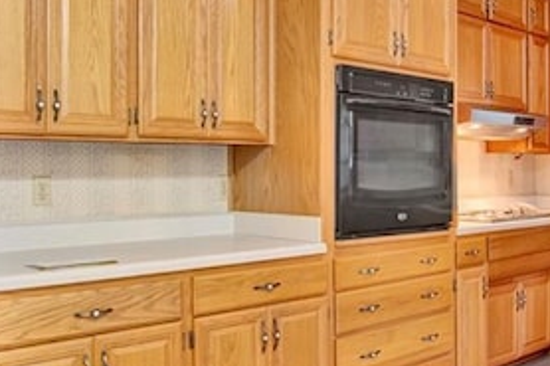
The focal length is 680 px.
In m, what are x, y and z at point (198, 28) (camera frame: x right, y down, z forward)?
(-0.30, -0.63, 2.85)

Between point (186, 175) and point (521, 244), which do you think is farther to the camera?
point (521, 244)

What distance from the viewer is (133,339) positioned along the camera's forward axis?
91.5 inches

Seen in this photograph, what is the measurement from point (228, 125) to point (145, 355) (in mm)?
1038

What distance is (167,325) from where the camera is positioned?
2394 millimetres

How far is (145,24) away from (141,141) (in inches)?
17.7

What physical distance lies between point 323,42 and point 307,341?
4.07 feet

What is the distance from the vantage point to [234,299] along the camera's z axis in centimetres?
255

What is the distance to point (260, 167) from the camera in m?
3.16

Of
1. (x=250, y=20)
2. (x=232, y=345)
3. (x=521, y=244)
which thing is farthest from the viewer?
(x=521, y=244)

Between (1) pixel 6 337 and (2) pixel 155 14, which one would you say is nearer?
(1) pixel 6 337

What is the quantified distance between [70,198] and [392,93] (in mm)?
1446

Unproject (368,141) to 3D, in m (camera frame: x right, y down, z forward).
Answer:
(0.42, -0.18, 2.99)

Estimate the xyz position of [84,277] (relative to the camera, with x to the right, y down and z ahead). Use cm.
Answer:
(-58, 30, 222)

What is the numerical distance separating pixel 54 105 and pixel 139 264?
2.15 ft

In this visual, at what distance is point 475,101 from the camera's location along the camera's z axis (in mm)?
3983

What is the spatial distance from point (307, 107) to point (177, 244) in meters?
0.79

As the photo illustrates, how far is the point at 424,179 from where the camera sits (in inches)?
127

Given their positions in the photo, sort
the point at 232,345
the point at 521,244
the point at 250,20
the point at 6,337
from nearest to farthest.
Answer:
the point at 6,337
the point at 232,345
the point at 250,20
the point at 521,244

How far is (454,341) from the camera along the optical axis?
3356 mm

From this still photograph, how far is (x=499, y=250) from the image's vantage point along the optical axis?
3.68 meters

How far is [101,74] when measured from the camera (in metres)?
2.62
